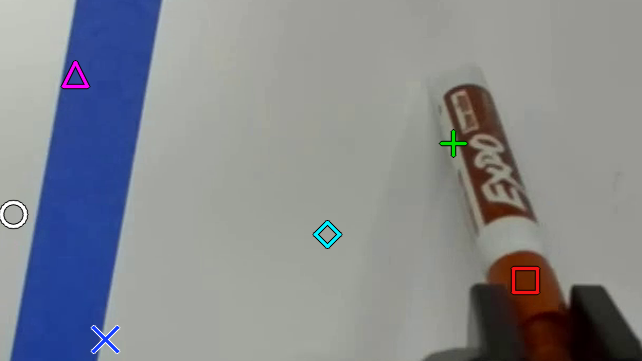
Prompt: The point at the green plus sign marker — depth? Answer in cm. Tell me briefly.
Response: 22.3cm, roughly.

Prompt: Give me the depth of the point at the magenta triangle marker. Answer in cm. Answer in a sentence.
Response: I'd say 23.9cm.

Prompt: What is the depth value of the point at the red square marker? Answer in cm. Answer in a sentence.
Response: The depth is 17.0cm.

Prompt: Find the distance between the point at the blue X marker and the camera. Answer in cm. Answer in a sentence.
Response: The depth is 23.4cm.

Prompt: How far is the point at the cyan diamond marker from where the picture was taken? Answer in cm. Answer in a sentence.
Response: It's 24.7cm away.

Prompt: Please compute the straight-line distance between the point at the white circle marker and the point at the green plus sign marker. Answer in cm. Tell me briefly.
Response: Around 12.8cm, point to point.

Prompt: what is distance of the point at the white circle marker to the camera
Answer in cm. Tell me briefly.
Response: 23.3cm from the camera.

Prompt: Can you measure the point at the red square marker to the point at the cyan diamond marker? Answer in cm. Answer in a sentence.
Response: It comes to 8.9cm.

